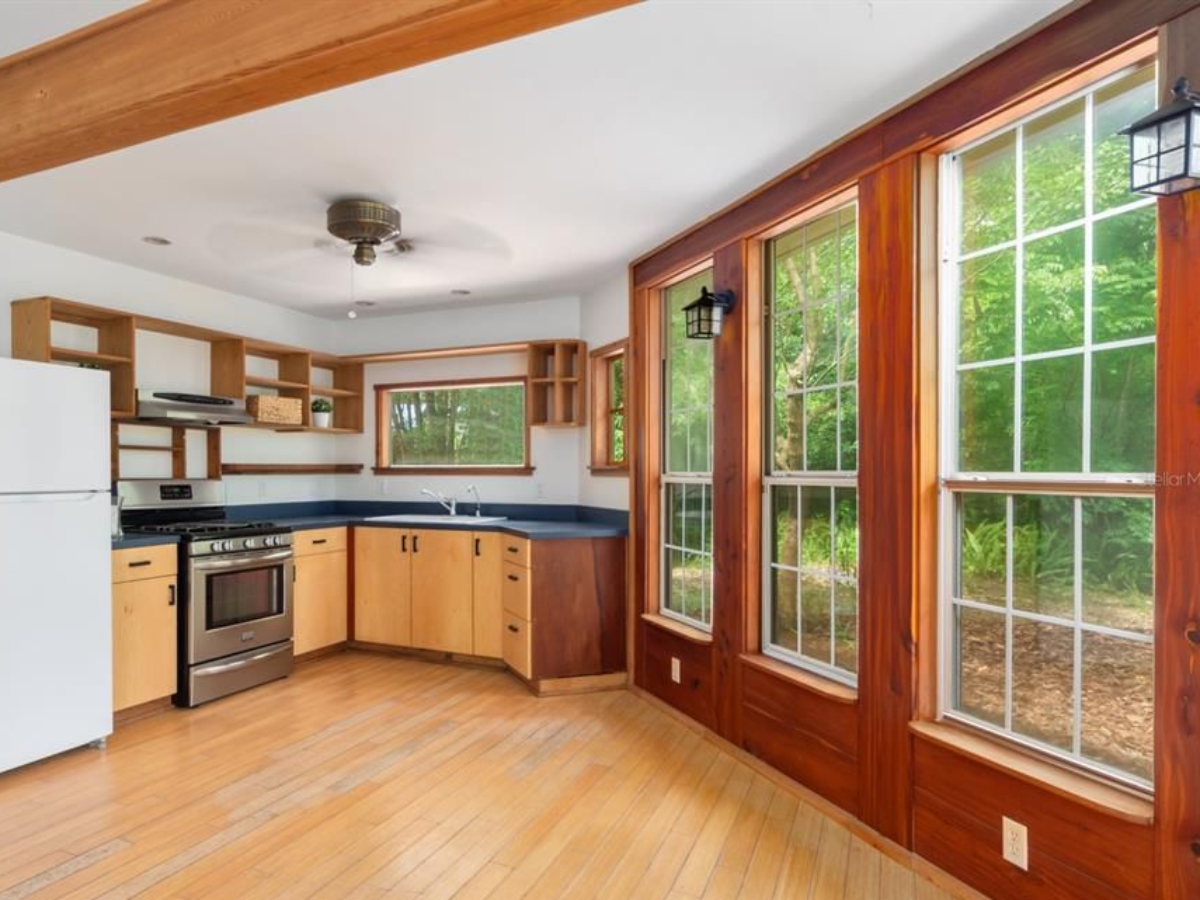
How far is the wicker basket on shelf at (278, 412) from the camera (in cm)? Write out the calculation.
Opposite edges: (246, 407), (304, 412)
Actual size ≈ 38.7 cm
Size in the image = sqrt((304 - 246)^2 + (412 - 407)^2) = 58 px
Focal length ≈ 760 px
Depth = focal length * actual size / size in the image = 760 * 38.7 / 58 = 507.1 cm
